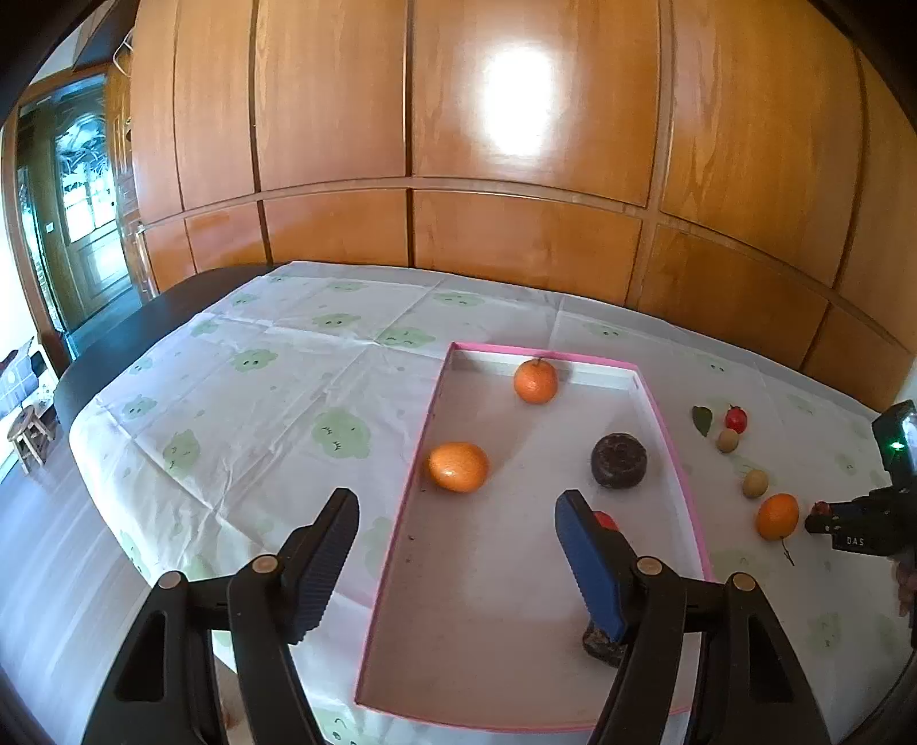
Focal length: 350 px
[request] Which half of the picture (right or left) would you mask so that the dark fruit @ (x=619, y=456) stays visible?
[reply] left
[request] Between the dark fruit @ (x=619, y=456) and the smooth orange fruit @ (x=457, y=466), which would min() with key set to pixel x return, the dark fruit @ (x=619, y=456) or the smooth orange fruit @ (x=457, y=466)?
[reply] the smooth orange fruit
